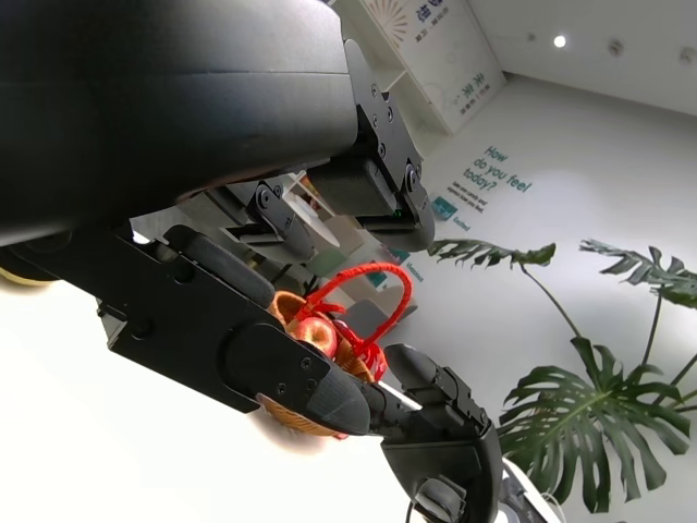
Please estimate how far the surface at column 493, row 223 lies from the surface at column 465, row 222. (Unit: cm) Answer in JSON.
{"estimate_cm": 25.2}

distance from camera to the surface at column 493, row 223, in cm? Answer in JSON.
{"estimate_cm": 331.9}

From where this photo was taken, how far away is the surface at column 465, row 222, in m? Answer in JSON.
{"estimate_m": 3.502}

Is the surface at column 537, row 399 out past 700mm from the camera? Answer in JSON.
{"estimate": true}

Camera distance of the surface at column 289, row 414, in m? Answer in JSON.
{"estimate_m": 0.493}

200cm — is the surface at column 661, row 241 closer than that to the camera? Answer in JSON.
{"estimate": false}

